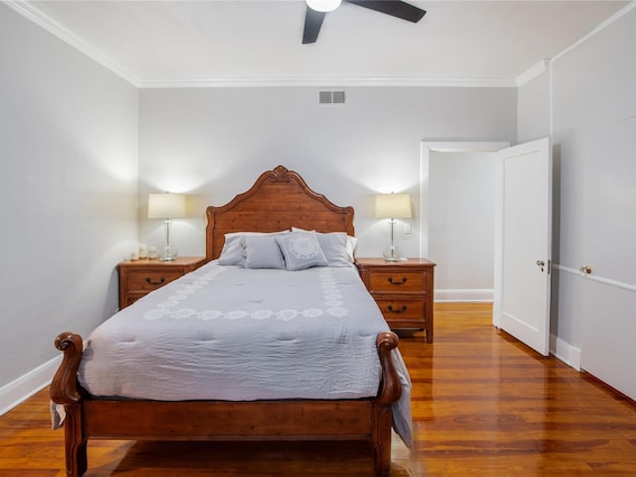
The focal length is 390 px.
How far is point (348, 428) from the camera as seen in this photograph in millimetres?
1829

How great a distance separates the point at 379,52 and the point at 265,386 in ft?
9.75

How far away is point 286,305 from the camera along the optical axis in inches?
86.0

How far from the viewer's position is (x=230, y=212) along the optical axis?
165 inches

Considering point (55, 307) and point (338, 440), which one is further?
point (55, 307)

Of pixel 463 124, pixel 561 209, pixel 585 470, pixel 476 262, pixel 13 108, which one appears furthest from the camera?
pixel 476 262

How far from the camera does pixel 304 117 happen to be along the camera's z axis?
4201 mm

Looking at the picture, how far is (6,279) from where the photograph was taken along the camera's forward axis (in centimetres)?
253

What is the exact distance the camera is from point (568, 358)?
3.24m

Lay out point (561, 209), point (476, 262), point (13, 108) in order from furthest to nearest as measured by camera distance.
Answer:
point (476, 262) → point (561, 209) → point (13, 108)

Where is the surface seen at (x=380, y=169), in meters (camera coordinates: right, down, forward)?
(0.68, -0.75, 4.23)

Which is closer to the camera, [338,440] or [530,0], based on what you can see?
[338,440]

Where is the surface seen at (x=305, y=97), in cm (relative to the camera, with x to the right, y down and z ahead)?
(-14, -152, 419)

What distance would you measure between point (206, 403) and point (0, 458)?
117 centimetres

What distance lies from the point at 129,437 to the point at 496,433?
76.8 inches

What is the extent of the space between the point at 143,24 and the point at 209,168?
155cm

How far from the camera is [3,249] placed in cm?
251

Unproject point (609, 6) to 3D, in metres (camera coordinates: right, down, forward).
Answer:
(2.00, -1.59, 2.64)

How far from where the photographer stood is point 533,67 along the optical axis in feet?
12.4

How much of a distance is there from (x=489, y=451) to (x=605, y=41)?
2989mm

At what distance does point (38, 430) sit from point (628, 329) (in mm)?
3782

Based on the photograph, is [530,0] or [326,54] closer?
[530,0]

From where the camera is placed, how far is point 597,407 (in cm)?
251
